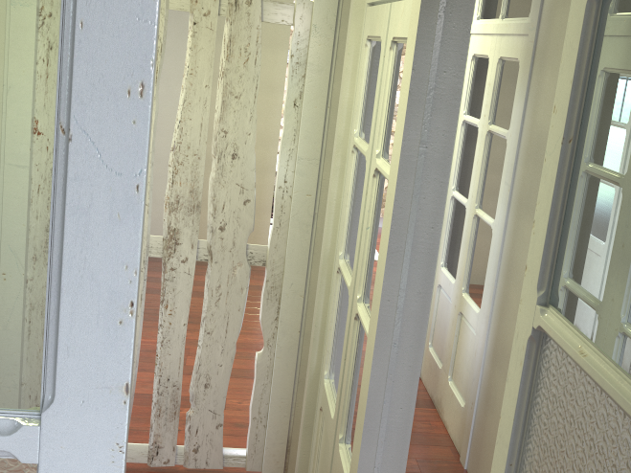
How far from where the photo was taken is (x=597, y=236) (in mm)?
1053

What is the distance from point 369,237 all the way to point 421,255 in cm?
56

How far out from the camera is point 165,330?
12.1 feet

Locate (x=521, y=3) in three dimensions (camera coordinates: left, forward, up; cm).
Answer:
(-171, 694, 194)

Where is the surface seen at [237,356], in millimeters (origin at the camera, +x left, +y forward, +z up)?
(470, 5233, -733)

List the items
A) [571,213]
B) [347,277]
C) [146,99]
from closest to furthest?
1. [146,99]
2. [571,213]
3. [347,277]

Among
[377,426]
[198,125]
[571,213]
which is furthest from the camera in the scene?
[198,125]

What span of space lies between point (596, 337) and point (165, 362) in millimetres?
2883

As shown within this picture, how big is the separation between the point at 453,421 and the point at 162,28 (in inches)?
96.4

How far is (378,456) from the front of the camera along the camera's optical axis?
6.70 feet

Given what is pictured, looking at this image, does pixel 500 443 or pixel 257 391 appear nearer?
pixel 500 443

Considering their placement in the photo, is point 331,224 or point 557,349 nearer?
point 557,349

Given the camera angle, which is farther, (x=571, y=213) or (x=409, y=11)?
(x=409, y=11)

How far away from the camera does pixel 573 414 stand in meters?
1.08

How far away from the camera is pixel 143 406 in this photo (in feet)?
14.5

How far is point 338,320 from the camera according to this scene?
3076 millimetres

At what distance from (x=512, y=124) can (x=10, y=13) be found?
3450mm

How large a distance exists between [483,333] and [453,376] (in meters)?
0.60

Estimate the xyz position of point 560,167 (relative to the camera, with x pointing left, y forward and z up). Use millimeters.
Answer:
(-342, 1162, 97)

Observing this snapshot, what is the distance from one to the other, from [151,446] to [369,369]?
6.77 ft

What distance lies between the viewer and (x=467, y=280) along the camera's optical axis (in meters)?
4.44

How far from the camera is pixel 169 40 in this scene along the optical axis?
680 cm

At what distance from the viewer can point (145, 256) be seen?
3.59 meters
